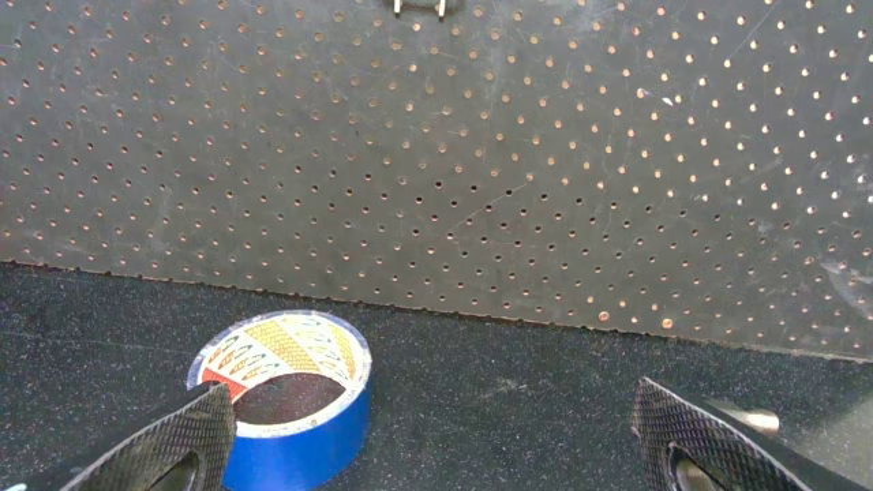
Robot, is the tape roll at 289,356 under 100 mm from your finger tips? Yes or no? No
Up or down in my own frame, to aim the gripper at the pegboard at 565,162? Down
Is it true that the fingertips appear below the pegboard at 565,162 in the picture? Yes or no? Yes
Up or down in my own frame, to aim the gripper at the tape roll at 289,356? Down
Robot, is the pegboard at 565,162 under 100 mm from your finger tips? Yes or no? No
